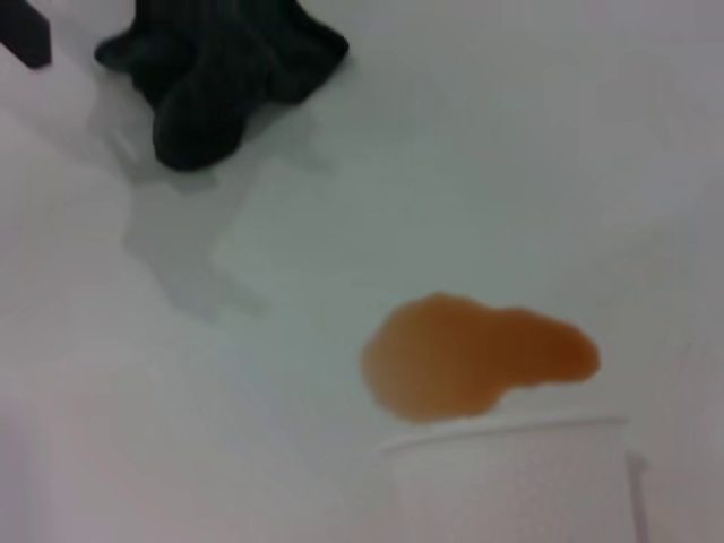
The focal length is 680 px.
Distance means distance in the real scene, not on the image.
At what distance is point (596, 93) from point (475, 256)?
3.76 inches

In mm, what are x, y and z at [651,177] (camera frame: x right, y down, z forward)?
(113, -39, 278)

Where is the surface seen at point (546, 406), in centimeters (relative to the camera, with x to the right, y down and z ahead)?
(6.2, 4.6, 24.0)

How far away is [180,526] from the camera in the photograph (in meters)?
0.23

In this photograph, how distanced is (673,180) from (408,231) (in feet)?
0.35

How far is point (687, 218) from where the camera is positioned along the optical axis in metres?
0.27

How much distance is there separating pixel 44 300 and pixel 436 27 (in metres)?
0.21

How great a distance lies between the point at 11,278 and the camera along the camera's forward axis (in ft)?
0.92

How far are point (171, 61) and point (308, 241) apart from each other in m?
0.11

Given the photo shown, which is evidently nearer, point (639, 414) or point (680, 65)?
point (639, 414)

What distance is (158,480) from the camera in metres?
0.24

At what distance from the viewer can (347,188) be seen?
287 mm

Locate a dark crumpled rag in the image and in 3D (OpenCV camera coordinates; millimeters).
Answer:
(221, 67), at (-61, -85, 283)

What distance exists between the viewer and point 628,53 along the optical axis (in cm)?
30.6

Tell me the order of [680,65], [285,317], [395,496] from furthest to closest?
1. [680,65]
2. [285,317]
3. [395,496]

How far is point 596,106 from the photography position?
29.5 centimetres

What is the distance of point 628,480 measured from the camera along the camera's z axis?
228mm

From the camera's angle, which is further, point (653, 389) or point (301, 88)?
point (301, 88)
